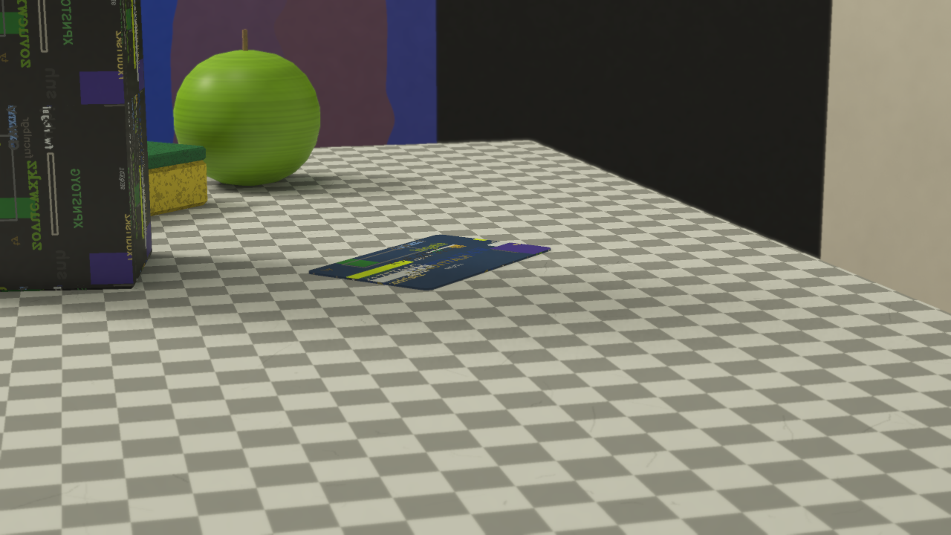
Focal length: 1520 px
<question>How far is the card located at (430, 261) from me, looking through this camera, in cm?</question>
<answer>In this image, the depth of the card located at (430, 261) is roughly 56.4 centimetres.</answer>
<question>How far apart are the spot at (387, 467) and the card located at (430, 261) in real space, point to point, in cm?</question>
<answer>The estimated distance from the card located at (430, 261) to the spot at (387, 467) is 22.5 centimetres.</answer>
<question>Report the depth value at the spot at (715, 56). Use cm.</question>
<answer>Looking through the camera, the spot at (715, 56) is about 393.9 centimetres away.</answer>
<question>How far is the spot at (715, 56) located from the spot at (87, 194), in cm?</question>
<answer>The Euclidean distance from the spot at (715, 56) to the spot at (87, 194) measures 354.3 centimetres.</answer>
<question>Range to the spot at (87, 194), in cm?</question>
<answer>The camera's distance to the spot at (87, 194) comes out to 51.5 centimetres.</answer>
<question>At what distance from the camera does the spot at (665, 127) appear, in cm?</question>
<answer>Along the camera's viewing axis, the spot at (665, 127) is 404.6 centimetres out.</answer>
